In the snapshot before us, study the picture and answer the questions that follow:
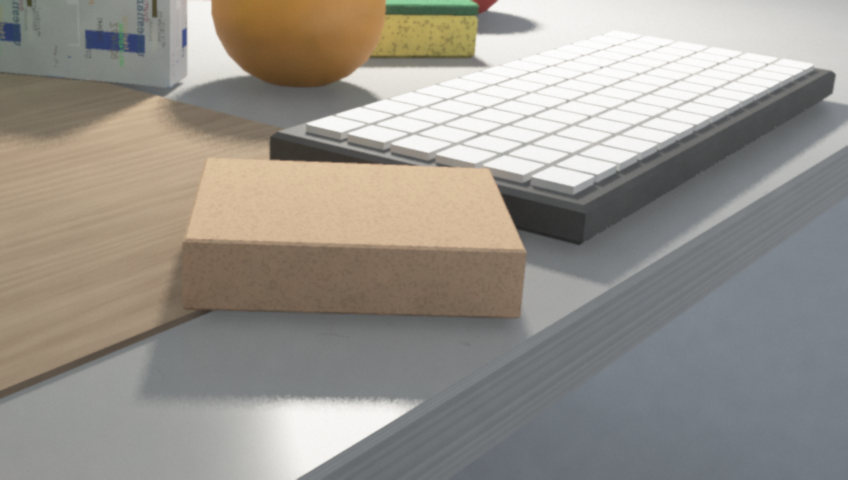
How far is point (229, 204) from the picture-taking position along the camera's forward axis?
0.37 meters

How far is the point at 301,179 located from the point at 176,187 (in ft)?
0.23

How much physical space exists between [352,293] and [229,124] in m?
0.20

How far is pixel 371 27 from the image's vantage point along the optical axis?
59.4 centimetres

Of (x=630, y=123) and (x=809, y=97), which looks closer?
(x=630, y=123)

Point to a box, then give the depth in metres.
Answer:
(351, 241), 0.351 metres

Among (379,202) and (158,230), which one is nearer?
(379,202)

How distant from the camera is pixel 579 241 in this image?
420mm

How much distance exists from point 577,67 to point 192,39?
22.5cm

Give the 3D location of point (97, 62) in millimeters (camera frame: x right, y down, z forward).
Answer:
(-149, -81, 588)

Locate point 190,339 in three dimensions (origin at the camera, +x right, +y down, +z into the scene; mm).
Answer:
(-62, 26, 340)

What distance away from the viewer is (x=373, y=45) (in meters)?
0.60

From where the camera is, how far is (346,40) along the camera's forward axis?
58.5cm

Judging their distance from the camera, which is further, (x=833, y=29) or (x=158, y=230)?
(x=833, y=29)

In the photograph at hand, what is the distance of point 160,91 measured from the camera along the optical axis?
1.943 ft

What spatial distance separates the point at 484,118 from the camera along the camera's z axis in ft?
1.66

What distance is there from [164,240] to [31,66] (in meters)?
0.23

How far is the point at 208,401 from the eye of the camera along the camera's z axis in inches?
12.10
